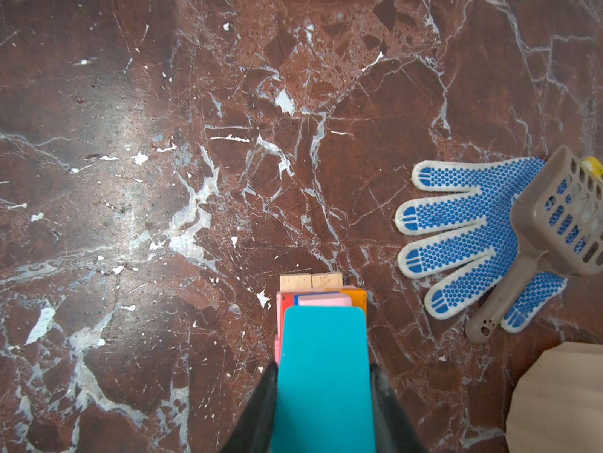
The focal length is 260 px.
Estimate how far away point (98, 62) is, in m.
0.203
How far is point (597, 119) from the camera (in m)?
0.269
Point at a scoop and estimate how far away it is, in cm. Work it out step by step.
Location: (568, 219)
Edges: (472, 342), (601, 181)
Apparent span = √((601 − 472)² + (342 − 181)²) = 206 px
True span ≈ 18.8 cm
Distance from the camera = focal length × true span / apparent span = 260 × 18.8 / 206 = 23.7 cm
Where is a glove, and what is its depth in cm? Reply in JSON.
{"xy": [475, 244], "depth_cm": 23.2}
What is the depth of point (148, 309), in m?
0.196
